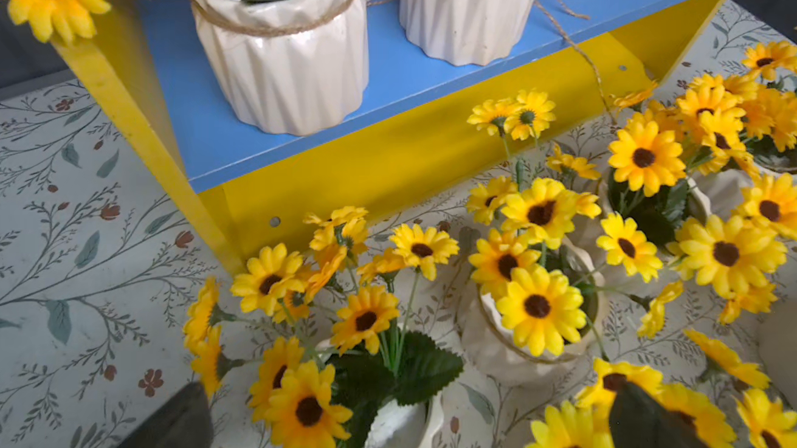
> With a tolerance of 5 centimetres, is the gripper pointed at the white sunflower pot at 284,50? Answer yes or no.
No
